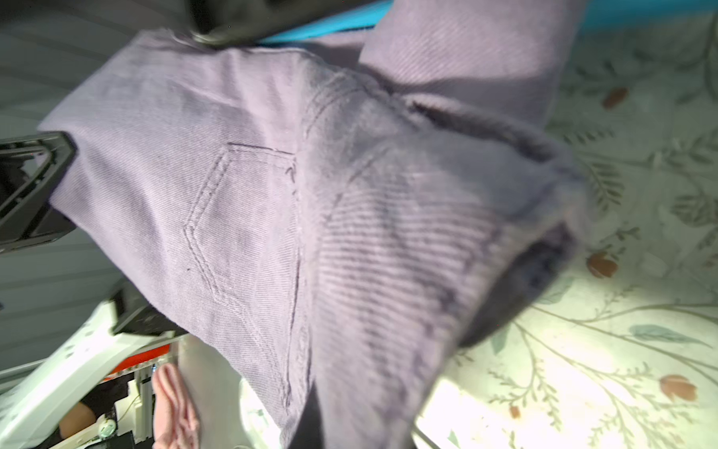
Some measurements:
> Checking: how far is the point at (234, 276) from my camera right now (mm)?
162 mm.
> Okay, the point at (67, 407) versus the point at (640, 76): which one's closer to the camera?
The point at (640, 76).
> I'd like to know which is nearer the camera: the point at (635, 202) or the point at (184, 440).
The point at (635, 202).
> How far off is the point at (184, 440) from the point at (635, 202) (mm)?
829 mm.
> In this photo, does the point at (583, 150) lie less than 97 mm from the point the shot was taken from? Reply YES or NO.
NO.
> Compute the depth of the point at (198, 334) in camera coordinates. I need it in mm.
177 mm.
